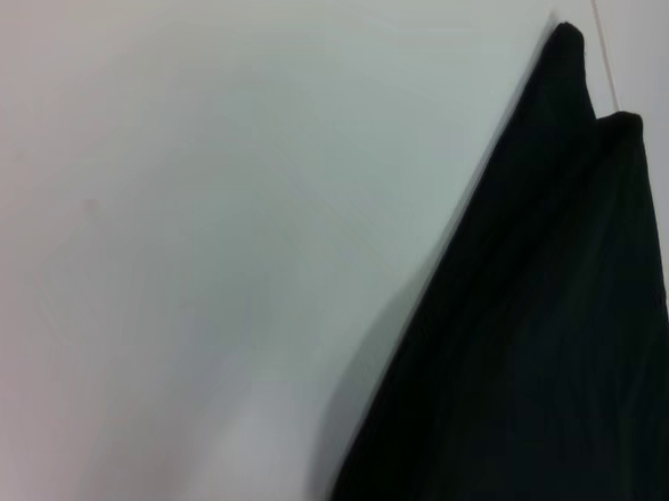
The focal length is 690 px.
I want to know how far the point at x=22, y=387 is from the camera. ~11.4cm
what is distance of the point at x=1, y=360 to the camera ~11.1cm
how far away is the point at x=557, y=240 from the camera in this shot ~25.1cm
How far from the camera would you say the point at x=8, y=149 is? ~11.1cm
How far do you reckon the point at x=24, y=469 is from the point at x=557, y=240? ~19.3cm
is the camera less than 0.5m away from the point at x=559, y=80 yes
